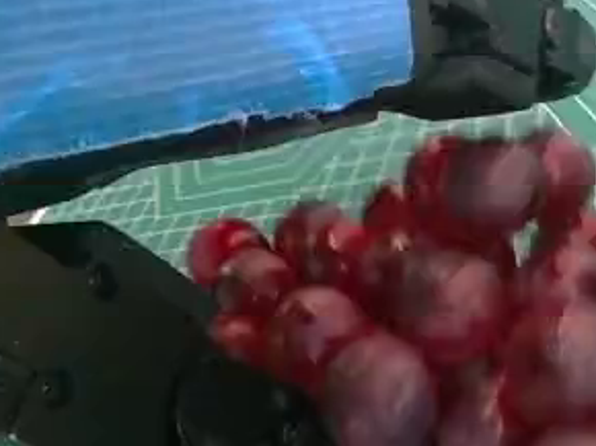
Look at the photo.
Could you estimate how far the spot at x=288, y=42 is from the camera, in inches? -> 2.7
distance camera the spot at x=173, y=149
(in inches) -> 2.5
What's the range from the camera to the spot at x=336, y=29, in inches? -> 2.8
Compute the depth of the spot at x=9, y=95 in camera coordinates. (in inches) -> 2.2
